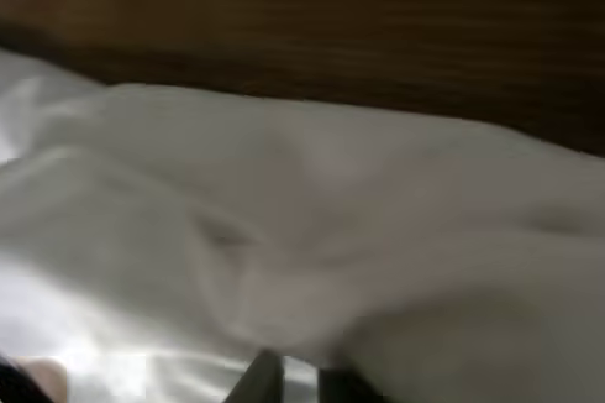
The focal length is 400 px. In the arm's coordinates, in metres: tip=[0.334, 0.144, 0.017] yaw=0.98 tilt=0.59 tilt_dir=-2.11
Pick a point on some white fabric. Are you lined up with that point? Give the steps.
White fabric: pixel (461, 257)
Going straight down, the gripper lands at: (305, 361)
Error right in the image: about 0.028 m
Error up in the image: about 0.032 m
Image right, in the arm's axes = (cos(yaw), sin(yaw)) = (cos(0.98), sin(0.98)) = (0.557, 0.830)
Image up, in the arm's axes = (-sin(yaw), cos(yaw)) = (-0.830, 0.557)
Move = error right * image right + error up * image up = 0.028 * (0.557, 0.830) + 0.032 * (-0.830, 0.557) = (-0.011, 0.041) m
Goal = tip + move = (0.334, 0.144) + (-0.011, 0.041) = (0.323, 0.185) m
Length of the move = sqrt((-0.011)^2 + 0.041^2) = 0.042 m
Lined up (within 0.02 m)? 0.042 >= 0.02, so no
